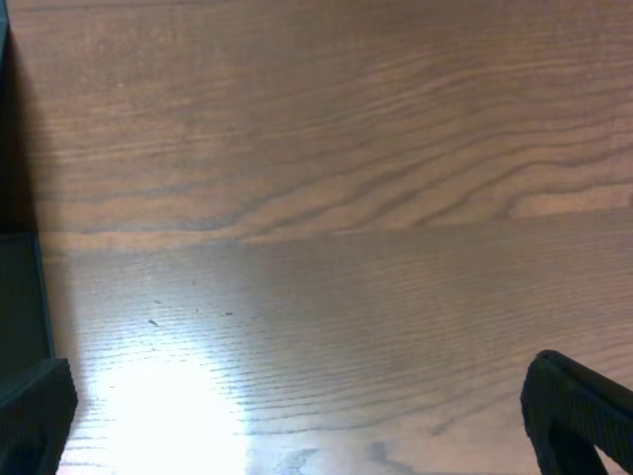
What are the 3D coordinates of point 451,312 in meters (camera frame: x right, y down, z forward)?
(0.111, 0.062, 0.368)

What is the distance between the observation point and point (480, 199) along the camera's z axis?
1.189 feet

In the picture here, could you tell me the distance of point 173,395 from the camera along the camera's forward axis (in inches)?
13.63

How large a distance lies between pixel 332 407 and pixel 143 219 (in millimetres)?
221

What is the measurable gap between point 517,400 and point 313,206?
9.46 inches

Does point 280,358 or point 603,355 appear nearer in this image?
point 280,358

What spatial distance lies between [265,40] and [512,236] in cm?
25.5

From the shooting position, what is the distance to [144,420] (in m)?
0.345

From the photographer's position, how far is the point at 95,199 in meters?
0.326

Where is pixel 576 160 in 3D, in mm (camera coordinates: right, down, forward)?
(211, -63, 369)

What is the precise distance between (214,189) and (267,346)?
0.445 feet

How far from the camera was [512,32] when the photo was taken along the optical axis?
0.354 m

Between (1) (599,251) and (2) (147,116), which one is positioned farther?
(1) (599,251)

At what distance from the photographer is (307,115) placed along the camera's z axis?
0.340 meters

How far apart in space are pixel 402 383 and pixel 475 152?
0.653 feet

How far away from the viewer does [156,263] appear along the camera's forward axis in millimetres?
336

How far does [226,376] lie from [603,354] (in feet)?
1.047

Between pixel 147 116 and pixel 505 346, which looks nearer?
pixel 147 116

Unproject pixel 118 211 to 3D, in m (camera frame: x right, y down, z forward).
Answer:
(-0.159, -0.021, 0.329)

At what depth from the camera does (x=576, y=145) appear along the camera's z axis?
14.49 inches

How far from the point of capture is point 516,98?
359 millimetres
